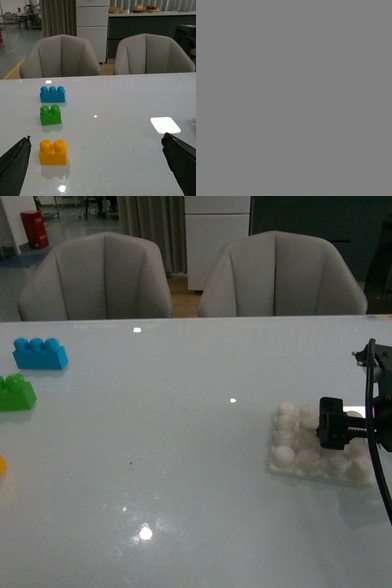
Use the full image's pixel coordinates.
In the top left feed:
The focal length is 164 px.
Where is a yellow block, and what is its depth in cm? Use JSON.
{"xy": [53, 152], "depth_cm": 37.3}
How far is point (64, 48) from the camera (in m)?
1.032
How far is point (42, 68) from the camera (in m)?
1.069
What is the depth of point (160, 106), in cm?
59.9
